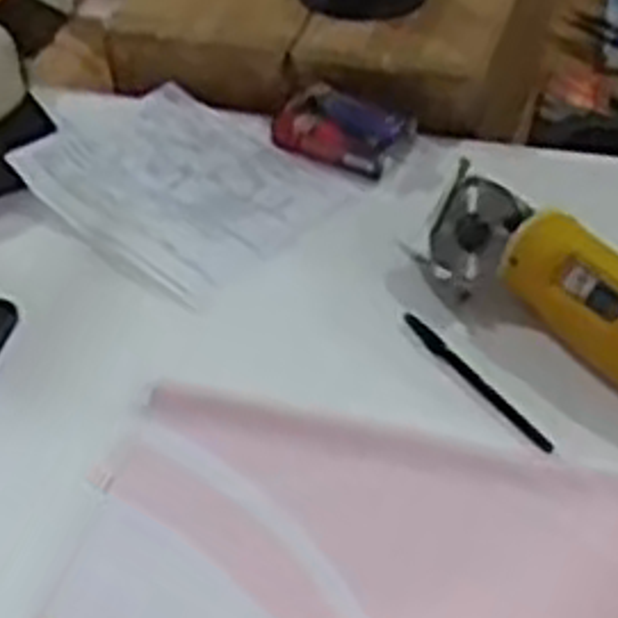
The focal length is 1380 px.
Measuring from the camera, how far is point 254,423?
0.811m

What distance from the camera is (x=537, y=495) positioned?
761 millimetres

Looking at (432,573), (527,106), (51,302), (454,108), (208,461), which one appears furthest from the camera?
(527,106)

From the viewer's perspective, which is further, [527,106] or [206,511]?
[527,106]

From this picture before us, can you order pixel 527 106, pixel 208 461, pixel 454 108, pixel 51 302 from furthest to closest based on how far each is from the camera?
pixel 527 106 > pixel 454 108 > pixel 51 302 > pixel 208 461

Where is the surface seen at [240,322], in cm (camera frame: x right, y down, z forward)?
(-4.4, 0.9, 91.9)

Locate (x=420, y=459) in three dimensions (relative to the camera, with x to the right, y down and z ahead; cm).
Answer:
(6.4, 8.7, 78.7)

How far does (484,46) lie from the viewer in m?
1.094

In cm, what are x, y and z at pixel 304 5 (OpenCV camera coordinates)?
(-0.2, -24.6, 114.5)

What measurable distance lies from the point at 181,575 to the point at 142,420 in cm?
11.9

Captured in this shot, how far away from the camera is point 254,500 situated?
769 mm

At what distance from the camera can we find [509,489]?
2.511 feet

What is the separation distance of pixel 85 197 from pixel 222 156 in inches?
4.25

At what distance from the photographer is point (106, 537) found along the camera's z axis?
30.42 inches

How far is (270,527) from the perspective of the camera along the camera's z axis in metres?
0.754

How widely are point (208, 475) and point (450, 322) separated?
0.647 feet

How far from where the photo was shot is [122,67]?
1168mm

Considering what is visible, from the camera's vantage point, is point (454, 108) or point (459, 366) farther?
point (454, 108)

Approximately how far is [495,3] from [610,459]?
46.9 centimetres

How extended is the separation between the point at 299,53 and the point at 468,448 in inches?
18.76

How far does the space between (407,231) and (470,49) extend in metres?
0.224

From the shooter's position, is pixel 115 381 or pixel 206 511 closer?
pixel 206 511

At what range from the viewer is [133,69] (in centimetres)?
115.1
